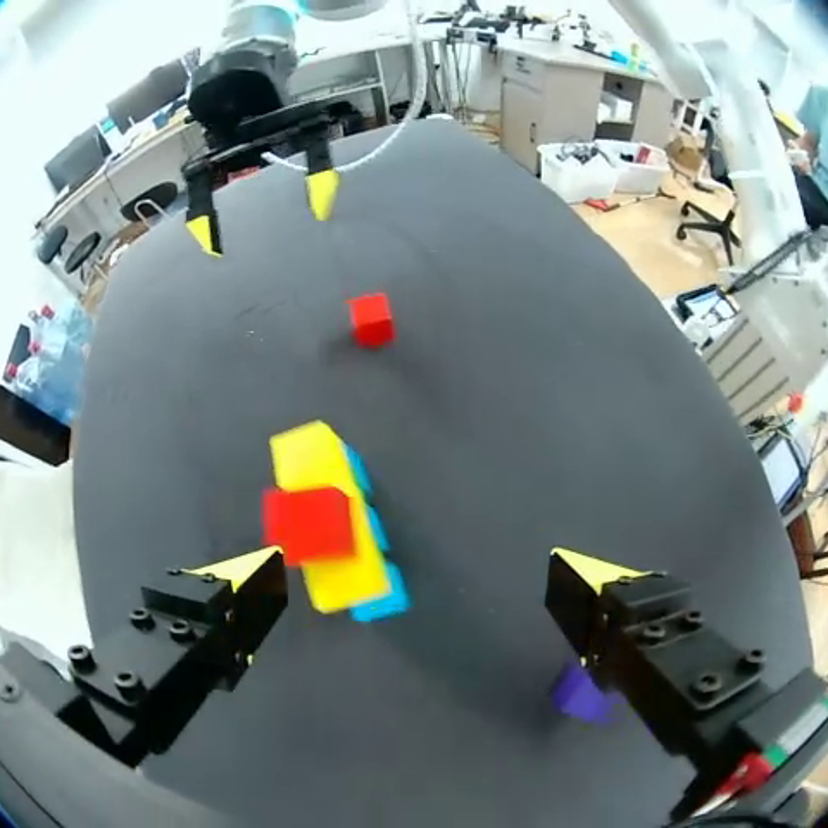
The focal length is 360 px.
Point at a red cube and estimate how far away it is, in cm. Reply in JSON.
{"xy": [373, 326], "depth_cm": 28.2}
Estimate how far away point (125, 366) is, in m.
0.34
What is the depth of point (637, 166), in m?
1.32
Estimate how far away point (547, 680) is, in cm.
18.9
